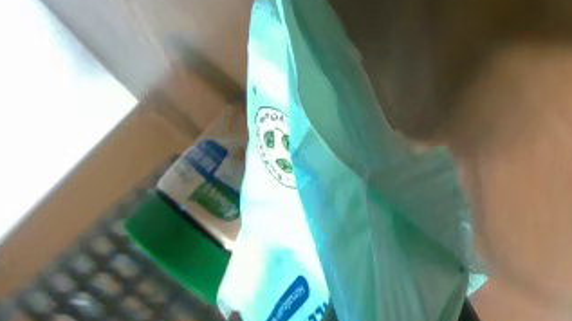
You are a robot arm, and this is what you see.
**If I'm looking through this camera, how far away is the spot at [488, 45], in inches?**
4 in

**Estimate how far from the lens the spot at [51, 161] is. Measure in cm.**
109 cm

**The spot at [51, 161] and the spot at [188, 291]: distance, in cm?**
60 cm

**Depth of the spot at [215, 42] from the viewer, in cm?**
24 cm

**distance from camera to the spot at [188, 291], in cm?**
58 cm

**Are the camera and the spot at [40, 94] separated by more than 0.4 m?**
yes

